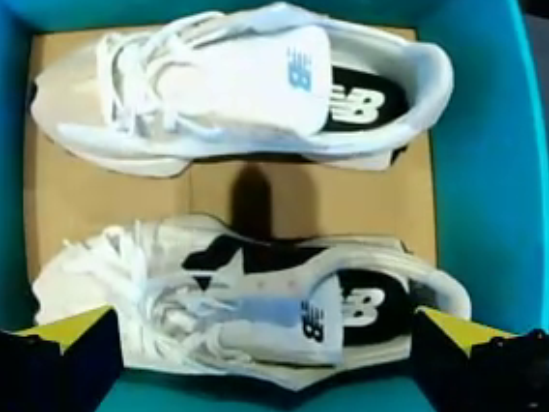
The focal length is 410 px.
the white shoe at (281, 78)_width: 0.083 metres
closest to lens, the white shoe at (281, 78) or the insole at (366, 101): the white shoe
